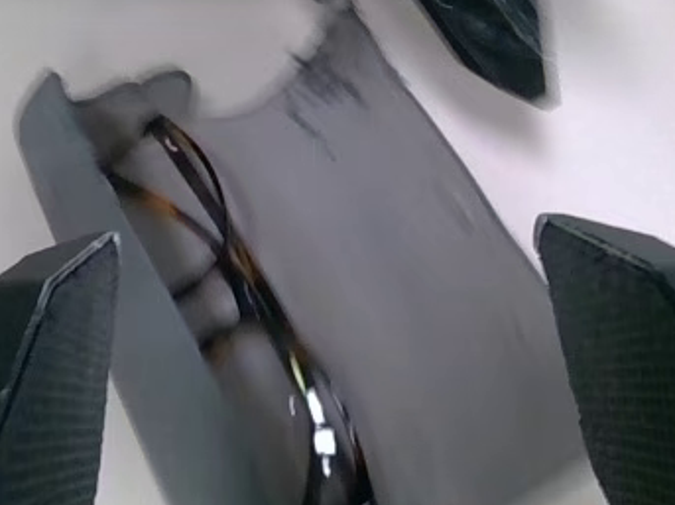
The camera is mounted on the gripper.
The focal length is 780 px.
[INFO] the point at (58, 338) observed depth: 3.0 inches.
[INFO] nearer of the point at (506, 183) and the point at (97, 333): The point at (97, 333).
[INFO] more distant of the point at (300, 126) / the point at (75, 146): The point at (300, 126).
[INFO] depth to the point at (311, 228): 9.6 inches.
[INFO] the point at (394, 313) → the point at (75, 146) length: 4.1 inches.
[INFO] the point at (394, 313) depth from viewpoint: 9.3 inches.
